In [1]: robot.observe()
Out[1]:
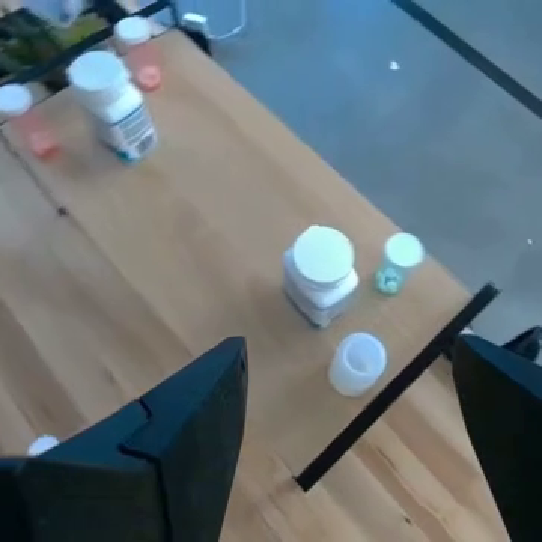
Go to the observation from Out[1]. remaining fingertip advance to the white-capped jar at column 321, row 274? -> 0.190m.
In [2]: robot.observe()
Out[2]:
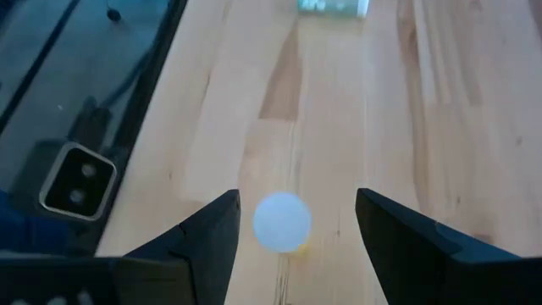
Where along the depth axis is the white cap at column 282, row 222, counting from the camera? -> 0.125m.
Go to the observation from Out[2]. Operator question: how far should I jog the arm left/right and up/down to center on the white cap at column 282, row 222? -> 0.008m to the left and 0.018m down.
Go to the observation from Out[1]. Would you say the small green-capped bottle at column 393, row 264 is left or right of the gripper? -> Right.
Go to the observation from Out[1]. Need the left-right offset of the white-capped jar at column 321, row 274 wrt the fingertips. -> 0.005m to the left.
